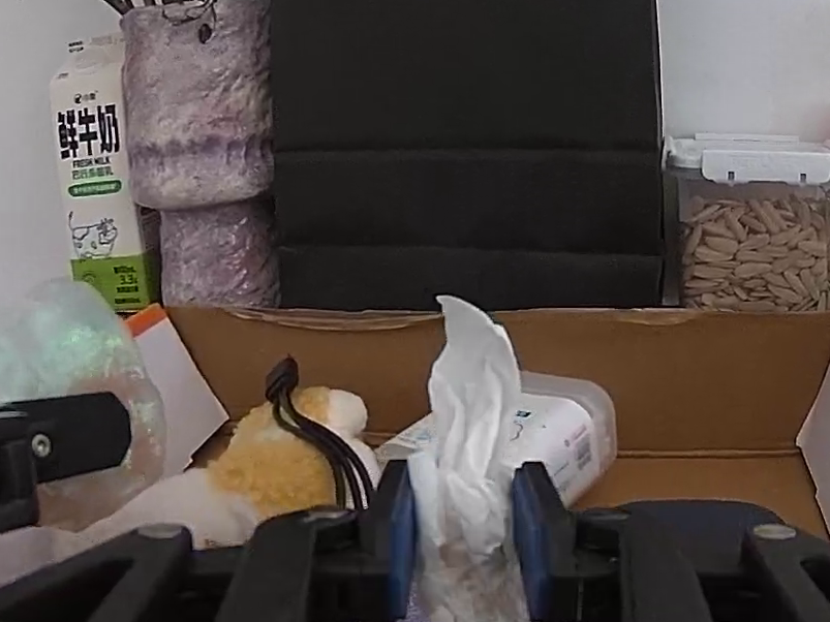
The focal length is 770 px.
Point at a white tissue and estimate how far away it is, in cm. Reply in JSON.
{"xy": [470, 588], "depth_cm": 12.6}
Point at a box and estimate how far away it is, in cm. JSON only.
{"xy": [109, 228], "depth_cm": 58.4}
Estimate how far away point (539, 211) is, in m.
0.462
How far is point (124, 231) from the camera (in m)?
0.584
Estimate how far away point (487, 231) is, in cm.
47.6
